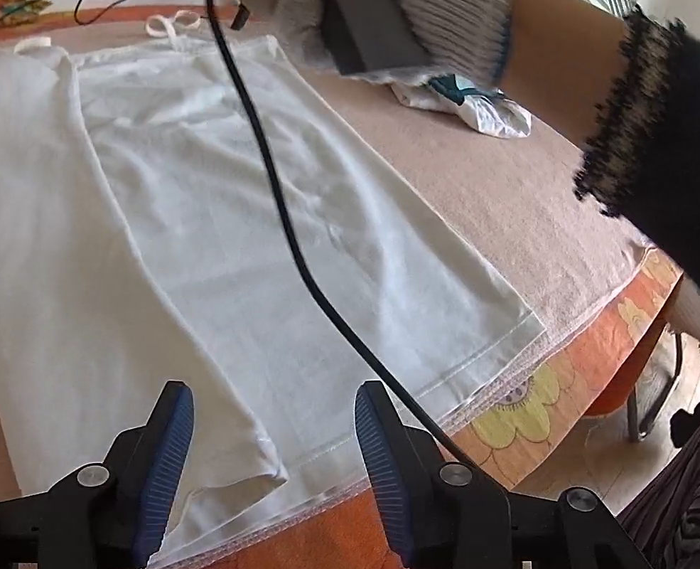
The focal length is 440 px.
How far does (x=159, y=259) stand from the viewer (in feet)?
0.639

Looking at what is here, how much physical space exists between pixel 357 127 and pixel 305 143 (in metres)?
0.072

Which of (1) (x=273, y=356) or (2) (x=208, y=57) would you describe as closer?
(1) (x=273, y=356)

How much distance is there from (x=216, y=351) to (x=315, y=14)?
0.154 m

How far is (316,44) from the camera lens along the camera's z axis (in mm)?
177

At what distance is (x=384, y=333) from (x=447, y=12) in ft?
0.485

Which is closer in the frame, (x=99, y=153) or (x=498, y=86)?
(x=498, y=86)

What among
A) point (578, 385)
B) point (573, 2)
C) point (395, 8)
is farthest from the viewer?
point (578, 385)

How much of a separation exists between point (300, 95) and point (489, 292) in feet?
0.749

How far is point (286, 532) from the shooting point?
143 millimetres

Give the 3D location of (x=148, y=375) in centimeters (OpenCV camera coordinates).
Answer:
(-7.9, 3.7, 15.8)

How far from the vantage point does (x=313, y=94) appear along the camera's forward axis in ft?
1.172

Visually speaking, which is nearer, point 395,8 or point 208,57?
point 395,8

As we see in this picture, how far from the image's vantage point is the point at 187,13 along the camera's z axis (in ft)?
1.374

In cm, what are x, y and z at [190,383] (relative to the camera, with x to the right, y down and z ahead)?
(-6.3, 4.0, 16.3)

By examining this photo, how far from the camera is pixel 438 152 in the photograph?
37.8 centimetres

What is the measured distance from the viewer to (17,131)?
21.3 cm

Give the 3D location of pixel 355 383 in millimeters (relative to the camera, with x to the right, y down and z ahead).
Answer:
(3, 43, 190)

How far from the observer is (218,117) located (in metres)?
0.288

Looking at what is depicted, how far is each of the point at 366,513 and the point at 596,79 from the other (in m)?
0.190

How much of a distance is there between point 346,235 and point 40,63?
28.7cm

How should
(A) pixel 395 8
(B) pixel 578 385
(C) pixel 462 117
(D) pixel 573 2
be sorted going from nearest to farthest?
(D) pixel 573 2 → (A) pixel 395 8 → (B) pixel 578 385 → (C) pixel 462 117

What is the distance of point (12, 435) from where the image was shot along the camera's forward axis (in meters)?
0.119
